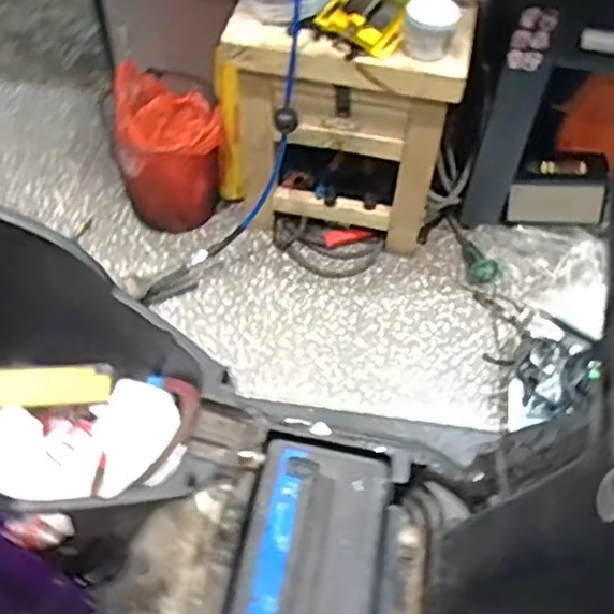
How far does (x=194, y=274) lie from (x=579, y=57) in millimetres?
946

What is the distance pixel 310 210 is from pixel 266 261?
0.17 m

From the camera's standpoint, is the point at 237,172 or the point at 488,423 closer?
the point at 488,423

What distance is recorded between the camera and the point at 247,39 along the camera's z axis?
4.425ft

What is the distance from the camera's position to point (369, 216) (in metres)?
1.68

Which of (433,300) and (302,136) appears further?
(433,300)

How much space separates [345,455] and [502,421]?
2.148 ft

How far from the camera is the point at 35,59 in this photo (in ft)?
6.74

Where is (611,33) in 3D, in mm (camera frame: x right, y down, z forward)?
(536, -482, 1281)

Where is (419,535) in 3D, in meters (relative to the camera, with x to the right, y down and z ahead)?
(0.173, 0.351, 1.130)

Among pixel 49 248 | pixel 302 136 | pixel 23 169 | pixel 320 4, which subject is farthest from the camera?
pixel 23 169

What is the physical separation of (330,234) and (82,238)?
2.004ft

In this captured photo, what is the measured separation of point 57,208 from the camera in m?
1.83

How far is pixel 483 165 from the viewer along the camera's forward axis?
167.7cm

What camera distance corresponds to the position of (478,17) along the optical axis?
139.5cm

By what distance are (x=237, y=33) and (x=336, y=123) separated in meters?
0.26

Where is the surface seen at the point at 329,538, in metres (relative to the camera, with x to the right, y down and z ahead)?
(0.029, 0.306, 0.970)

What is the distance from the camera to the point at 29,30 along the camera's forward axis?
210.6cm

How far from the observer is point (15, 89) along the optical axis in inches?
79.59

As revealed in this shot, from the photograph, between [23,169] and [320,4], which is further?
[23,169]

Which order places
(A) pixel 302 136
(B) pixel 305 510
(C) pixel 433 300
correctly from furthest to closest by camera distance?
1. (C) pixel 433 300
2. (A) pixel 302 136
3. (B) pixel 305 510

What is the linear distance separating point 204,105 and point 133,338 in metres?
0.90

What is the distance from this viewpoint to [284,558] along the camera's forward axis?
0.95 meters
